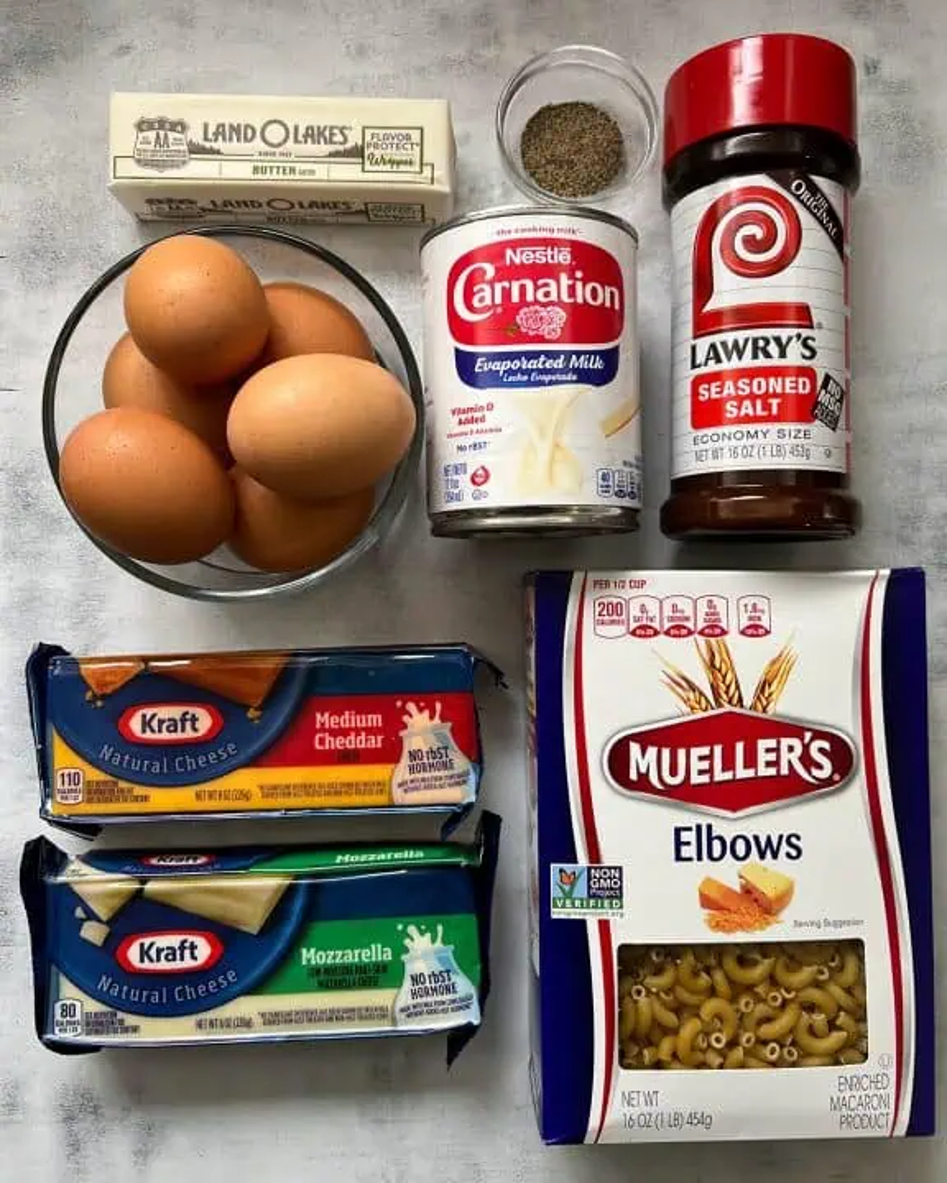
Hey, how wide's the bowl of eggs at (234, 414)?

For the bowl of eggs at (234, 414), the width is 11.8 centimeters.

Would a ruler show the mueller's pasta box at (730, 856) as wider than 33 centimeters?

no

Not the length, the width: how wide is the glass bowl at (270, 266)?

From the image, the width of the glass bowl at (270, 266) is estimated at 13.0 centimeters.

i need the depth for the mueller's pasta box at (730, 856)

The estimated depth of the mueller's pasta box at (730, 856) from the camera is 54.7 centimeters.

